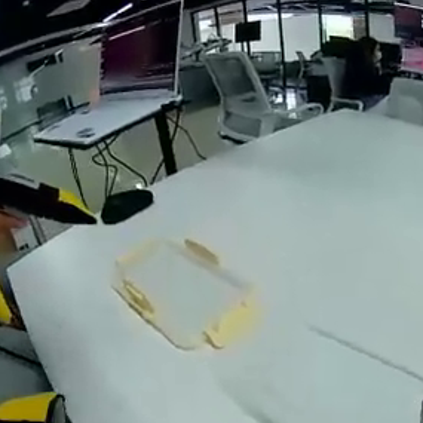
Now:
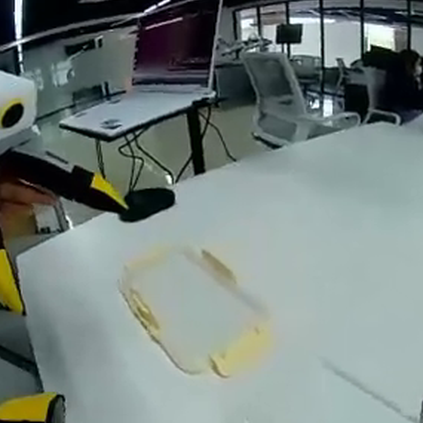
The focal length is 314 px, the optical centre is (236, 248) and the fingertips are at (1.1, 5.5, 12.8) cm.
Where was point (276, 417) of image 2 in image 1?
[272, 379]
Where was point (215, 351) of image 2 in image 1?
[208, 326]
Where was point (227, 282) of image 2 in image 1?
[211, 266]
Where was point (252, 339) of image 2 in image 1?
[240, 312]
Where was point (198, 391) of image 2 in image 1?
[195, 363]
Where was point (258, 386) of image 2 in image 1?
[252, 353]
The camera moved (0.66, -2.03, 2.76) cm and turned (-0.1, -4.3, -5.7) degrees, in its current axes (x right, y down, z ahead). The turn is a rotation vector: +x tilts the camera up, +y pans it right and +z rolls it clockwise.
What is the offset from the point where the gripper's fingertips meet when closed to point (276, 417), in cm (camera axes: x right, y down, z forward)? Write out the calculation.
Same point in image 1: (272, 379)
Lens distortion: too large to triangulate
Estimated depth ~ 22.7 cm
Right of the camera ~ 3.3 cm
Down from the camera ~ 13.7 cm
From the fingertips = (right, down, depth) - fingertips = (3.3, 13.7, 22.7) - (1.1, 5.5, 12.8) = (2.2, 8.2, 9.9) cm
Between the fingers? no
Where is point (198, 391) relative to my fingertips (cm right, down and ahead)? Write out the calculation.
Same point in image 1: (195, 363)
Lens distortion: too large to triangulate
Estimated depth ~ 25.3 cm
Right of the camera ~ -3.3 cm
Down from the camera ~ 12.5 cm
From the fingertips = (right, down, depth) - fingertips = (-3.3, 12.5, 25.3) - (1.1, 5.5, 12.8) = (-4.4, 7.0, 12.5) cm
Between the fingers? no
